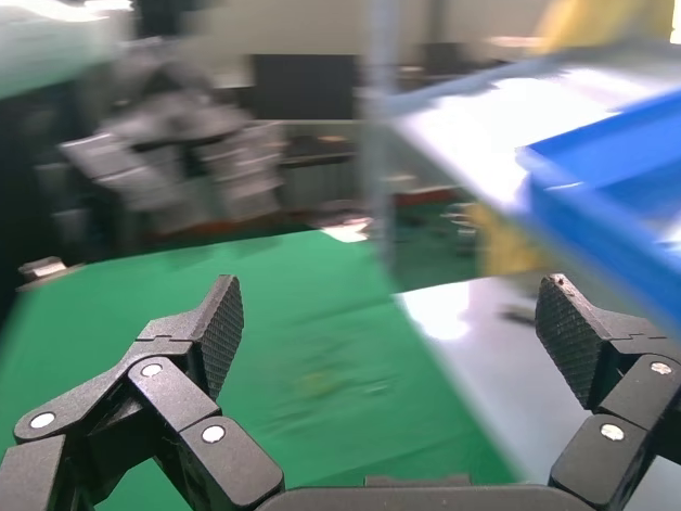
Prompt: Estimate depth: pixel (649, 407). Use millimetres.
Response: 82 mm

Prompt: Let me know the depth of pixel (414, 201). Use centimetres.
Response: 261.8 cm

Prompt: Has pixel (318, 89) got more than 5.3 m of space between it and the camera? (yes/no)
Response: no

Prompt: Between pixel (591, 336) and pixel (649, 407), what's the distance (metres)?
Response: 0.033 m

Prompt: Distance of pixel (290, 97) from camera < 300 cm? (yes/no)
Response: yes

